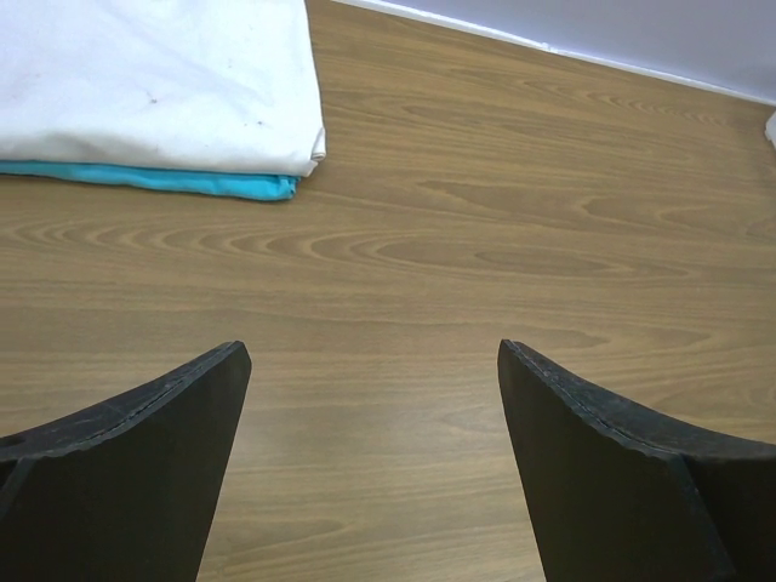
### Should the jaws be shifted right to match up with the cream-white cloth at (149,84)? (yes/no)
No.

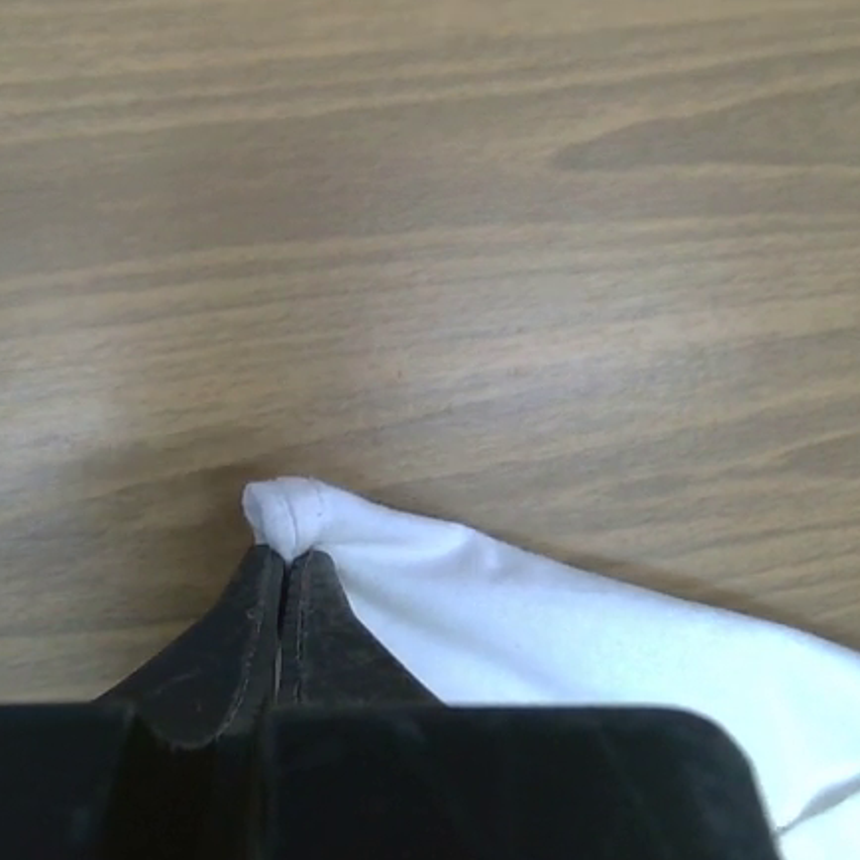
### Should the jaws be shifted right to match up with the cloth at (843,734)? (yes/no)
Yes.

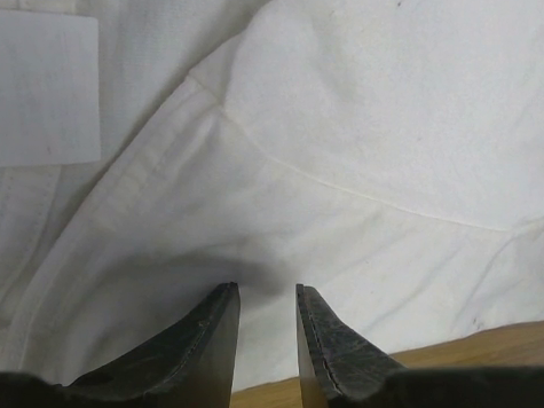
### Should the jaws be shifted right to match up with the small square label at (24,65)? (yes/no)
No.

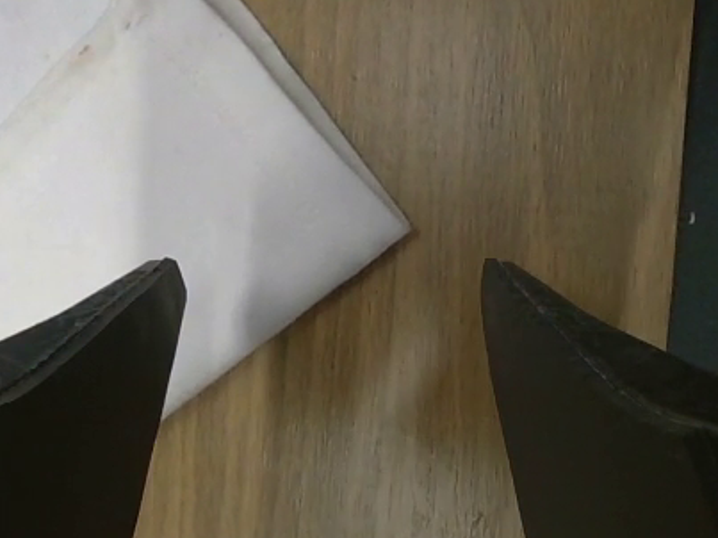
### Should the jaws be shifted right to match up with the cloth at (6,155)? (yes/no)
No.

